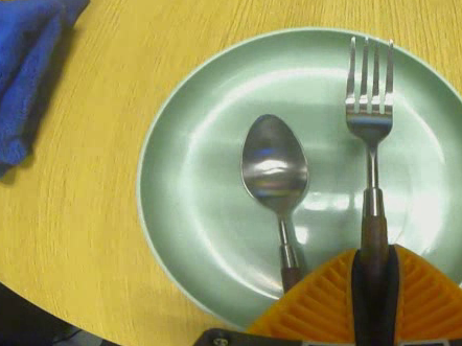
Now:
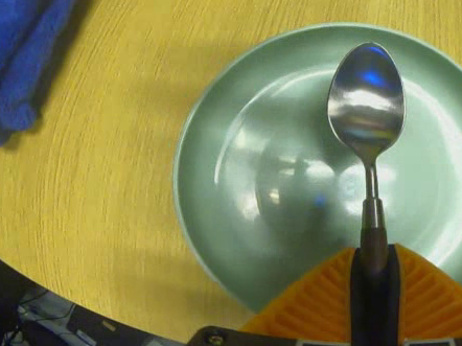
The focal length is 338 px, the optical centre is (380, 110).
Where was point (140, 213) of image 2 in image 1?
[123, 235]
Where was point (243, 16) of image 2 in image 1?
[205, 42]
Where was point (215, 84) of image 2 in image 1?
[175, 103]
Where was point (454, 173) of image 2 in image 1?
[429, 170]
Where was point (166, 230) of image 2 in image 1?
[142, 251]
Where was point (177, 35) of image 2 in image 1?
[147, 66]
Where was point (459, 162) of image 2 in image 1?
[433, 158]
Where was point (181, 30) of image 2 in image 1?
[150, 62]
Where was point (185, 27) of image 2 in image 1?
[154, 59]
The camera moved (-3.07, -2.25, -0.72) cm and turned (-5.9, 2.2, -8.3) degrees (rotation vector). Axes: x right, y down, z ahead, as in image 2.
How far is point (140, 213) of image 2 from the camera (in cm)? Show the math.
Match in image 1: (123, 235)
Lens distortion: too large to triangulate
Depth by eye: about 15.8 cm
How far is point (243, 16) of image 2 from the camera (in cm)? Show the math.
Match in image 1: (205, 42)
Lens distortion: too large to triangulate
Depth by eye: about 22.0 cm
